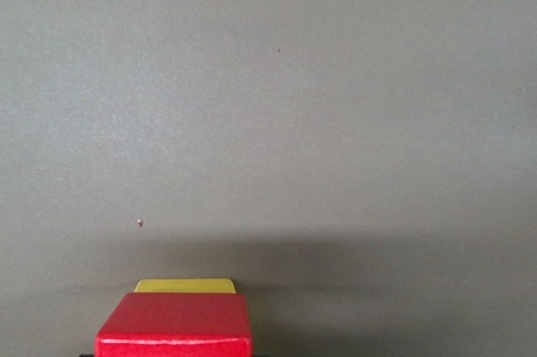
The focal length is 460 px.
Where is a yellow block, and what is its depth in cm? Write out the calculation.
Position in the image: (213, 284)
Endpoints: (136, 285), (234, 285)
Apparent span = 234 - 136 = 98 px
Real span: about 4.8 cm
Distance = focal length * real span / apparent span = 460 * 4.8 / 98 = 22.5 cm
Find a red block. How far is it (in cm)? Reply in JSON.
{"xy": [170, 350], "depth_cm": 14.5}
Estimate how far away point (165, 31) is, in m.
0.23
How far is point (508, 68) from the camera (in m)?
0.23
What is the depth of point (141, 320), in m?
0.16
